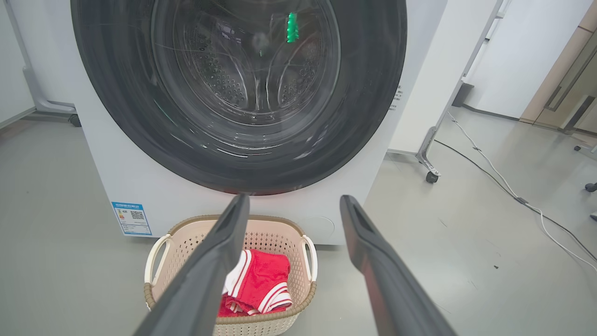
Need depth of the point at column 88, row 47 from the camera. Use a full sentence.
The point at column 88, row 47 lies at roughly 32.2 cm from the camera.
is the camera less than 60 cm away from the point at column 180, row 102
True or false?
True
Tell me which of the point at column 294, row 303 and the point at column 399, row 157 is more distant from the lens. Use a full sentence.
Of the two, the point at column 294, row 303 and the point at column 399, row 157, the farther is the point at column 399, row 157.
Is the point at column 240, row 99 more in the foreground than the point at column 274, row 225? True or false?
True
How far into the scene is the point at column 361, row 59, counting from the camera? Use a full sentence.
The picture puts the point at column 361, row 59 at a depth of 34.9 cm.
